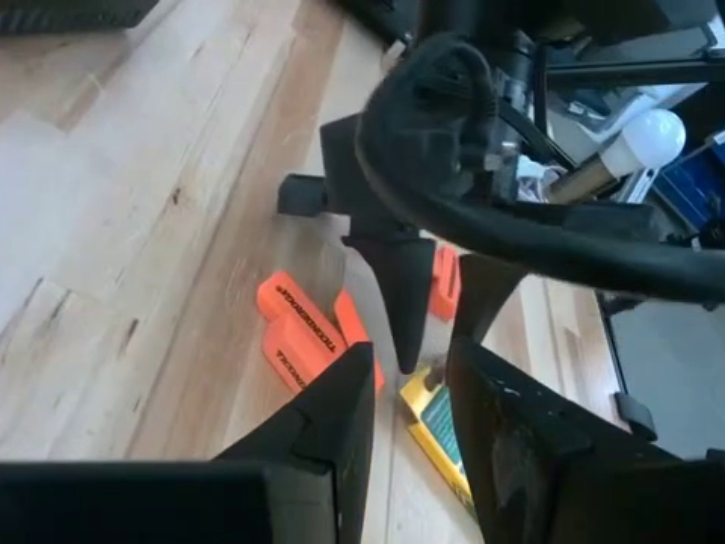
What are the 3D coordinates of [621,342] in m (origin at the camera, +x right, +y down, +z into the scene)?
(0.278, 0.075, 0.516)

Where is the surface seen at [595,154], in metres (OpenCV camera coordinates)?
(0.249, -0.125, 0.516)

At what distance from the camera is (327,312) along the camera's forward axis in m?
0.269

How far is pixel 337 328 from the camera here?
26.5 cm

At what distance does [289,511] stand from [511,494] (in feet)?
0.156

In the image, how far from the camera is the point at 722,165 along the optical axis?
3.856 metres

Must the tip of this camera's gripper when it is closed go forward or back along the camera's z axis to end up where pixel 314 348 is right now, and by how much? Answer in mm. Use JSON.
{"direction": "forward", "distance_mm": 119}

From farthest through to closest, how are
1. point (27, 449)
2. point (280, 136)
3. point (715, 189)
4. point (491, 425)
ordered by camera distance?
point (715, 189) → point (280, 136) → point (27, 449) → point (491, 425)

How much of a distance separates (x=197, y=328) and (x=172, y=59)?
170mm

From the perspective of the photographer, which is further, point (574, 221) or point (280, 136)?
point (280, 136)

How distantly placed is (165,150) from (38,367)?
0.415 ft

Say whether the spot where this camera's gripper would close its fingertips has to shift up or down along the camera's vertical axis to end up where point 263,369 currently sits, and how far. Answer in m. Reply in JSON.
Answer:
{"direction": "down", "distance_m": 0.025}

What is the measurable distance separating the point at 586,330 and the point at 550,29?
0.359m

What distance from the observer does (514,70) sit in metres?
0.206

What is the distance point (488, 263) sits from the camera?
21.4 cm

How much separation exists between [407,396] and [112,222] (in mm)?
164

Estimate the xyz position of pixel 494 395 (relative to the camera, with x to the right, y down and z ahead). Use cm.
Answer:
(2.1, 1.9, 7.6)

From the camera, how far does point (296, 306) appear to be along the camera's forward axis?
0.243 metres

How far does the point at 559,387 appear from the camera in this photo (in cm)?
38.8

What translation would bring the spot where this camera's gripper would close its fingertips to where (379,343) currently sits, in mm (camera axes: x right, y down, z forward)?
(-2, 21, 173)

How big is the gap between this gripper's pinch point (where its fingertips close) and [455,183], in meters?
0.078

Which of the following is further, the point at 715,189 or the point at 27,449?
the point at 715,189

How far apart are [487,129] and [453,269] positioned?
0.609ft

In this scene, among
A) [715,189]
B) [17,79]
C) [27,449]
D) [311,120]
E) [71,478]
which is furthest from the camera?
[715,189]

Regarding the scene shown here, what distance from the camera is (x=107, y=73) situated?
25.3 cm

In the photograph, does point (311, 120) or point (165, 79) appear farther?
point (311, 120)

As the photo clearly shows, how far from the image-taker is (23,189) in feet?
0.647
